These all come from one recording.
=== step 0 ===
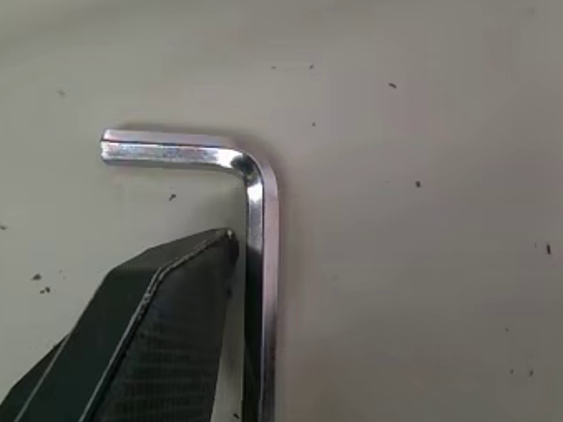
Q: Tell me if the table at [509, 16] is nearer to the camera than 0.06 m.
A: No
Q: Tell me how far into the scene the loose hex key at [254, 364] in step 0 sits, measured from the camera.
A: 0.10 m
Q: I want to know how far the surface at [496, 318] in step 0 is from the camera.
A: 0.11 m
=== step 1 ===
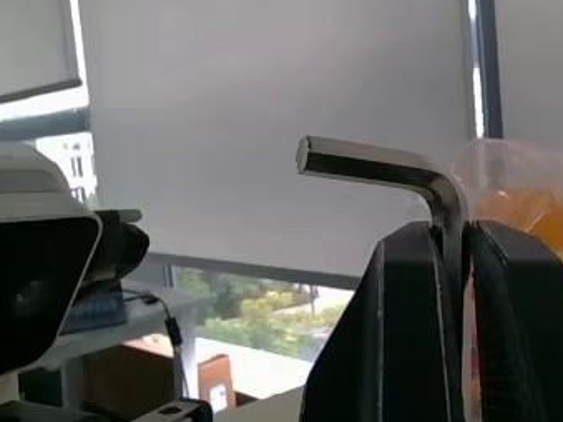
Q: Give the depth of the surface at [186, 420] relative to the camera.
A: 0.19 m
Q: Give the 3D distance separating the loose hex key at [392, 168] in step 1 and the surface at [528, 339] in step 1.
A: 0.04 m
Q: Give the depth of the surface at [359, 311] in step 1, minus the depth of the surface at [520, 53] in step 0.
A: -0.04 m
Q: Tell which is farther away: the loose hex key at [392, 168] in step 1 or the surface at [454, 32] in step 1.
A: The surface at [454, 32] in step 1
